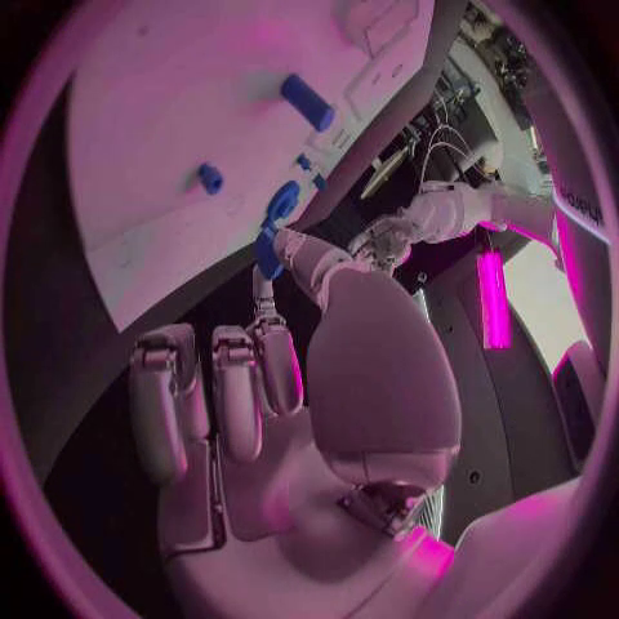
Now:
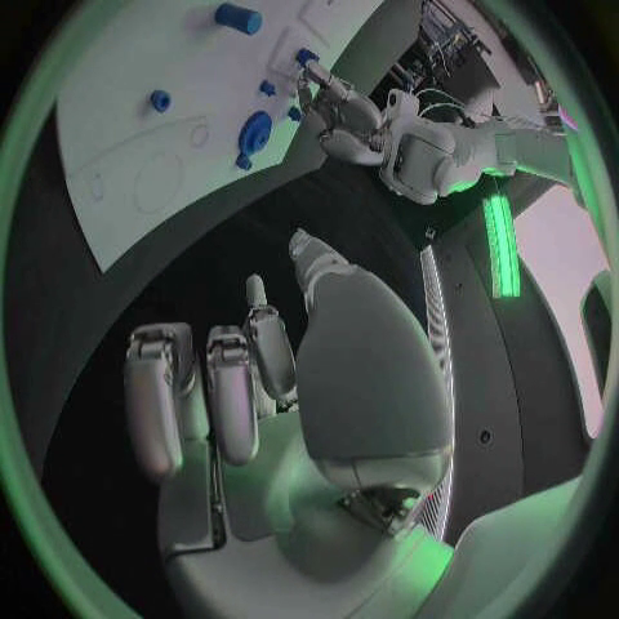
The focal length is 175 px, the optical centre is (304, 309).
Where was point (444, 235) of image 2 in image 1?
[435, 279]
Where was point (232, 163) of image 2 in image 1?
[257, 227]
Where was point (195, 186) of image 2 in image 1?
[220, 250]
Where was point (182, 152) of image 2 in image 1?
[215, 220]
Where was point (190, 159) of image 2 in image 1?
[221, 226]
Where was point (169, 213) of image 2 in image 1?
[192, 276]
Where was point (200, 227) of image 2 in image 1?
[215, 282]
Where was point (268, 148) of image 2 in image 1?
[291, 214]
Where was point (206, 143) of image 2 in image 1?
[239, 211]
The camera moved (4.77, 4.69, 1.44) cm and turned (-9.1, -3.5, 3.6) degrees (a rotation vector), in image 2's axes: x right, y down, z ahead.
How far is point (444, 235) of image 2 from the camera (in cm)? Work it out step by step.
Match in image 1: (435, 279)
Lens distortion: too large to triangulate
Estimated depth ~ 203.9 cm
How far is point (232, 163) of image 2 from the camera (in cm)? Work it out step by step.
Match in image 1: (257, 227)
Lens distortion: too large to triangulate
Estimated depth ~ 22.5 cm
